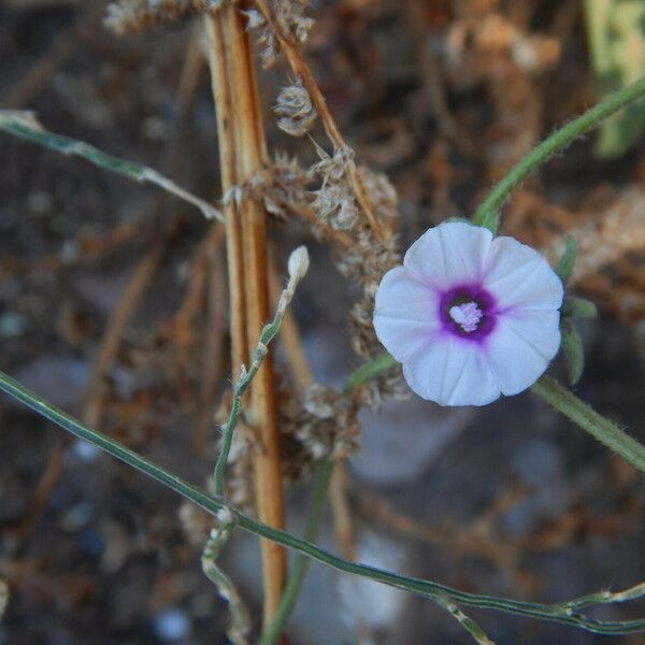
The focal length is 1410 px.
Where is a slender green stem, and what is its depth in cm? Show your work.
Pixel: (301, 559)
Edge pixels: (273, 643), (331, 460)
Span in pixels = √((331 - 273)² + (643 - 460)²) = 192 px
Actual span ≈ 2.3 cm
Distance from the camera = focal length · actual span / span in pixels = 1410 · 2.3 / 192 = 16.9 cm
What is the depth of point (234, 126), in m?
0.160
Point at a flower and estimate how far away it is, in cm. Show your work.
Pixel: (469, 314)
Edge pixels: (376, 303), (559, 329)
Span in pixels = √((559 - 376)² + (329 - 303)²) = 185 px
Actual span ≈ 1.9 cm
Distance from the camera = focal length · actual span / span in pixels = 1410 · 1.9 / 185 = 14.5 cm
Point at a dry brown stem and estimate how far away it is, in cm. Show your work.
Pixel: (248, 267)
Edge pixels: (227, 4), (270, 619)
Span in pixels = √((270 - 227)² + (619 - 4)²) = 617 px
Actual span ≈ 7.1 cm
Distance from the camera = focal length · actual span / span in pixels = 1410 · 7.1 / 617 = 16.2 cm
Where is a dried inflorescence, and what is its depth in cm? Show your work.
Pixel: (316, 428)
Edge pixels: (285, 477), (340, 392)
Span in pixels = √((340 - 285)² + (477 - 392)²) = 101 px
Actual span ≈ 1.2 cm
Distance from the camera = focal length · actual span / span in pixels = 1410 · 1.2 / 101 = 16.8 cm
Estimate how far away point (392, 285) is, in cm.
14.7
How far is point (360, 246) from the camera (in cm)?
15.8
